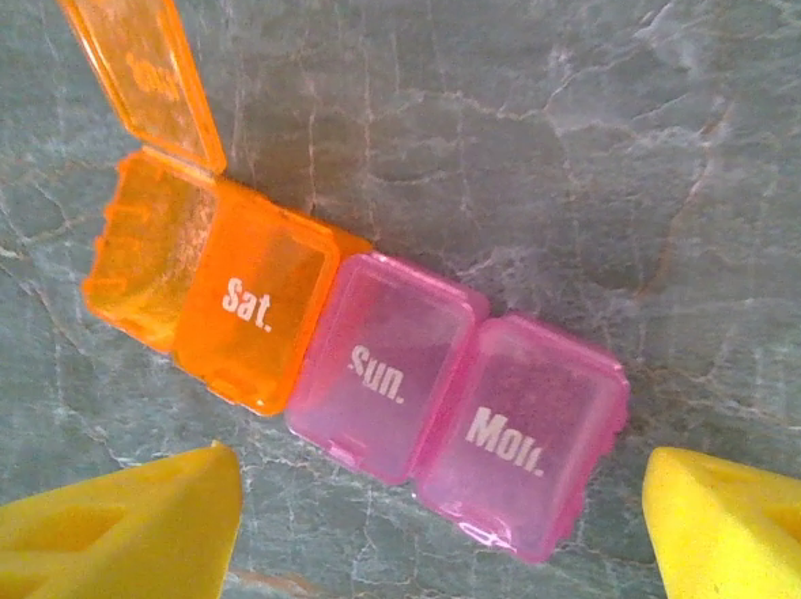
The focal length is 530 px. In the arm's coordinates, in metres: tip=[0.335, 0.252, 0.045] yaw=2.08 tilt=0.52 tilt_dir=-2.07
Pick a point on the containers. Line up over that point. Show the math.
Containers: pixel (369, 361)
Going straight down, the gripper lands at: (449, 465)
Offset right in the picture ≈ -0.016 m
Offset up in the picture ≈ 0.019 m
Picture right, in the arm's axes = (cos(yaw), sin(yaw)) = (cos(2.08), sin(2.08)) = (-0.487, 0.873)
Picture up, in the arm's axes = (-sin(yaw), cos(yaw)) = (-0.873, -0.487)
Move = offset right * picture right + offset up * picture up = -0.016 * (-0.487, 0.873) + 0.019 * (-0.873, -0.487) = (-0.009, -0.023) m
Target = tip + move = (0.335, 0.252) + (-0.009, -0.023) = (0.326, 0.229) m
Distance to move = sqrt((-0.009)^2 + (-0.023)^2) = 0.025 m
Already lined up (within 0.02 m)? 0.025 >= 0.02, so no
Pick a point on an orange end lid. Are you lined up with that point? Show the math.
Orange end lid: pixel (129, 55)
Going straight down, the gripper lands at: (449, 465)
Offset right in the picture ≈ -0.052 m
Offset up in the picture ≈ 0.074 m
Picture right, in the arm's axes = (cos(yaw), sin(yaw)) = (cos(2.08), sin(2.08)) = (-0.487, 0.873)
Picture up, in the arm's axes = (-sin(yaw), cos(yaw)) = (-0.873, -0.487)
Move = offset right * picture right + offset up * picture up = -0.052 * (-0.487, 0.873) + 0.074 * (-0.873, -0.487) = (-0.039, -0.081) m
Target = tip + move = (0.335, 0.252) + (-0.039, -0.081) = (0.296, 0.171) m
Distance to move = sqrt((-0.039)^2 + (-0.081)^2) = 0.090 m
Lined up (within 0.02 m)? 0.090 >= 0.02, so no
